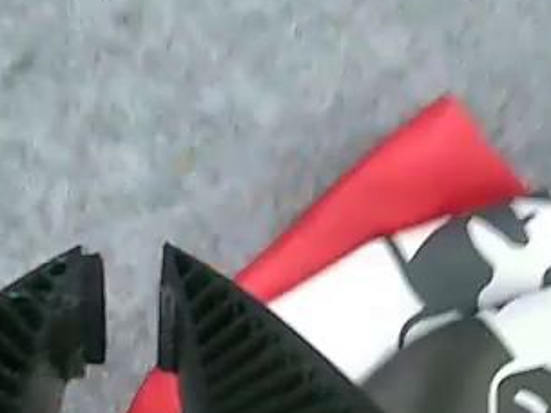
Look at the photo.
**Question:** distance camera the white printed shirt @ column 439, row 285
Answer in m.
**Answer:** around 0.225 meters

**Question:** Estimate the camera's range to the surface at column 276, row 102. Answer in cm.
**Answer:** around 22.4 centimeters

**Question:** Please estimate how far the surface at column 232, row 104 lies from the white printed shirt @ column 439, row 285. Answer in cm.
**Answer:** around 7.2 centimeters

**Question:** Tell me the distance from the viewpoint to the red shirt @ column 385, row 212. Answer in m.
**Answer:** around 0.231 meters

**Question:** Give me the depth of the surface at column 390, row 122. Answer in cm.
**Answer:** around 23.7 centimeters

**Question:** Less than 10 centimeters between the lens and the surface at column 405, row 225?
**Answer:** no

